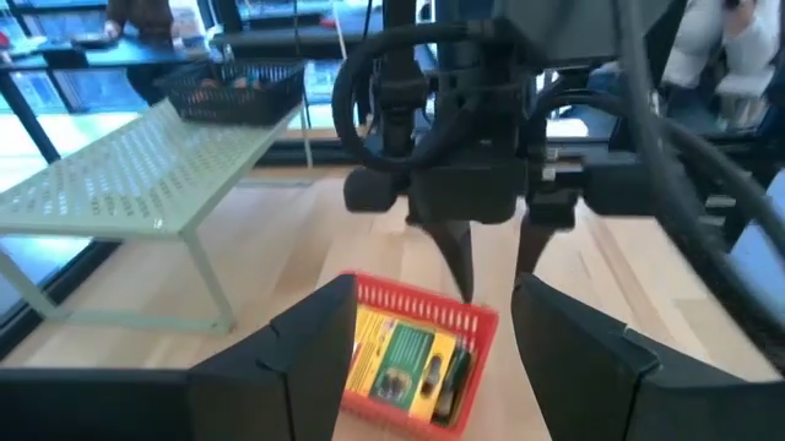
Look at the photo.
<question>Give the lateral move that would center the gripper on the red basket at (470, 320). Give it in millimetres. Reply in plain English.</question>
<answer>The left-right offset of the red basket at (470, 320) with respect to the end effector is 53 millimeters to the right.</answer>
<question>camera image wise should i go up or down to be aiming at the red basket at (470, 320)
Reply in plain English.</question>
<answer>Aiming the end effector at the red basket at (470, 320) requires, in the camera image, a move down.</answer>
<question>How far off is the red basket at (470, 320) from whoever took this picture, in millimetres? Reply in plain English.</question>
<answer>Relative to the camera, the red basket at (470, 320) sits at a depth of 344 millimeters.</answer>
